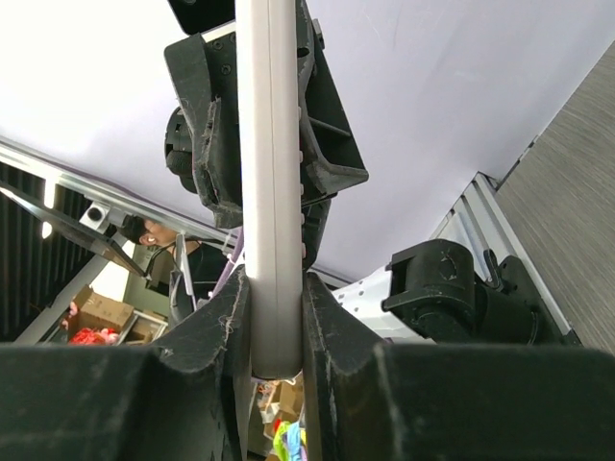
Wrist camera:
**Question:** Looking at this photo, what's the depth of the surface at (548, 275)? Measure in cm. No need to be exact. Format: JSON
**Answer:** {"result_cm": 44}

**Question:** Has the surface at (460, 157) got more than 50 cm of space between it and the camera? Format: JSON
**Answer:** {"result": true}

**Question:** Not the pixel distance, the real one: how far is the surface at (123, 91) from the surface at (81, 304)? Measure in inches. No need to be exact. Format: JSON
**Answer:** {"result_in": 150}

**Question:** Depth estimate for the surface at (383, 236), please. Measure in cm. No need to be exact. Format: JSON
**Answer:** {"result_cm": 75}

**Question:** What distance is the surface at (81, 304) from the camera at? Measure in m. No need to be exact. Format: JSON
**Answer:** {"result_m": 3.84}

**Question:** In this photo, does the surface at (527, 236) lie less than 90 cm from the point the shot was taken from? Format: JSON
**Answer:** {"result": true}

